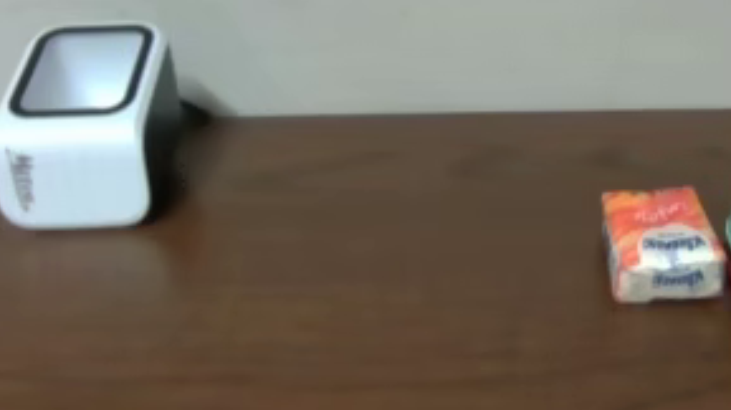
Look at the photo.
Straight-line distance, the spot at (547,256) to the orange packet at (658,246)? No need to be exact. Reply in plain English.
As the crow flies, the spot at (547,256) to the orange packet at (658,246) is 0.07 meters.
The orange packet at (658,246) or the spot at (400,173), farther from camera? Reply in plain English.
Out of the orange packet at (658,246) and the spot at (400,173), the one further from the camera is the spot at (400,173).
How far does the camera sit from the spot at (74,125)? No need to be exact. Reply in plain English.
The camera is separated from the spot at (74,125) by 0.48 meters.
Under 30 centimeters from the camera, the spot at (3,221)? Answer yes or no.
No.
